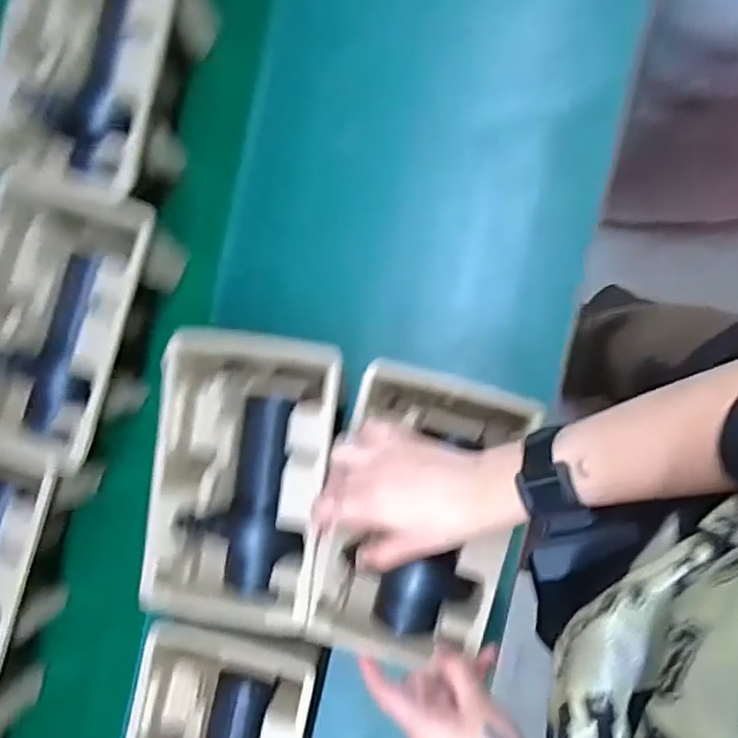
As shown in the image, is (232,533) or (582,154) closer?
(232,533)

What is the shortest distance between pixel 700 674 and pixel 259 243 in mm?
543

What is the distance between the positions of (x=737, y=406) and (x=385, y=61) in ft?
1.688

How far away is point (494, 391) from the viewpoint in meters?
0.606

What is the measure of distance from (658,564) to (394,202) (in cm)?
46.3

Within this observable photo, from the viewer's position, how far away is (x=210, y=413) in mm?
541

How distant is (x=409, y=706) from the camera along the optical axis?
443 millimetres

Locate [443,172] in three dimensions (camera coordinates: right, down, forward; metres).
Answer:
(0.077, -0.200, 0.666)

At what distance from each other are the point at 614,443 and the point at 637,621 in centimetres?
10.8

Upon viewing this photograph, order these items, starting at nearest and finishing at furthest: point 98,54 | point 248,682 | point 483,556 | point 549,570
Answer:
point 549,570 < point 483,556 < point 248,682 < point 98,54

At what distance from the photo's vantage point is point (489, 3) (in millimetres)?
649

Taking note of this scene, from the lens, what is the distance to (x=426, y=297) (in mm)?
657

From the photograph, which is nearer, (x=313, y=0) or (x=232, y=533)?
(x=232, y=533)

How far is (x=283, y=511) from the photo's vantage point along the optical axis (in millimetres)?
499

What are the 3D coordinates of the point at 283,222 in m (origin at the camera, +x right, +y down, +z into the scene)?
(-0.086, -0.146, 0.654)

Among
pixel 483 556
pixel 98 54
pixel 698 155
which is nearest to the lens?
pixel 483 556

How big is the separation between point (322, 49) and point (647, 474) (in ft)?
1.742

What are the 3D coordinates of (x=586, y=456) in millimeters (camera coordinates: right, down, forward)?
(131, 53, 371)

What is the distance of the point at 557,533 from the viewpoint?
405 millimetres

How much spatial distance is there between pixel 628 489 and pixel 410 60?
19.83 inches

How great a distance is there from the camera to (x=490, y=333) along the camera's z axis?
0.630 metres

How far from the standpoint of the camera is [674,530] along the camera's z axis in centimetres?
37.8
